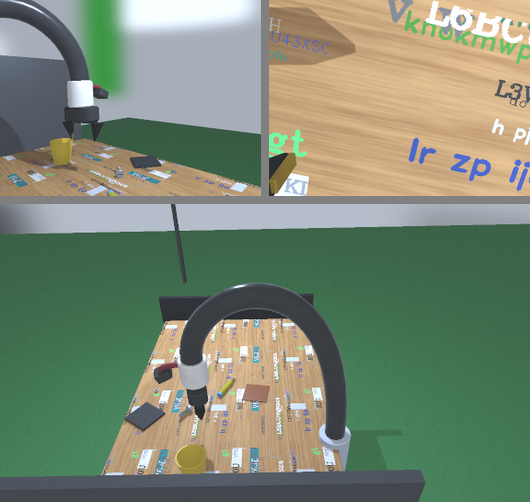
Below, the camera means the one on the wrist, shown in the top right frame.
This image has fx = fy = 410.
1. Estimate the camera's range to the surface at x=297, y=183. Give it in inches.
10.6in or so.
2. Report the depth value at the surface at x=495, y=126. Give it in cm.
I'd estimate 24.3cm.
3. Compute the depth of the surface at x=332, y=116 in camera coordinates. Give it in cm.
Its depth is about 25.0cm.
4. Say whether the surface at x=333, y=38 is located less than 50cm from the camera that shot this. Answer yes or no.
yes
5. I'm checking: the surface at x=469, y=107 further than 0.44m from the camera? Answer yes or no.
no
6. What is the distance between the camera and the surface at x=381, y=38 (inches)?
Depth: 9.0in.
